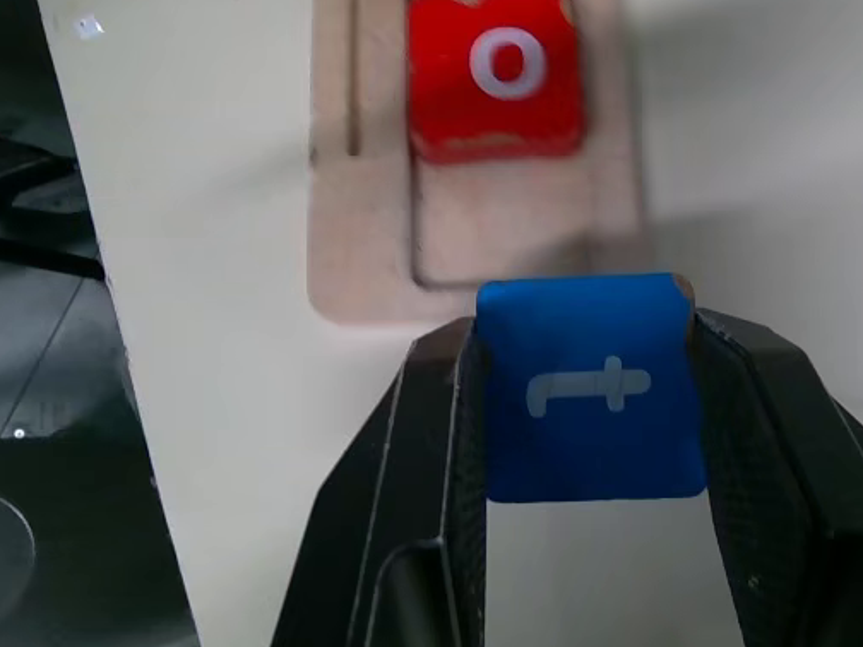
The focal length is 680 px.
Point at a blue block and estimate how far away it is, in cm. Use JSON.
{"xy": [591, 408], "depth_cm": 9.3}
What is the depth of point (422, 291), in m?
0.125
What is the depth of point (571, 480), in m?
0.094
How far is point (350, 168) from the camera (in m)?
0.131
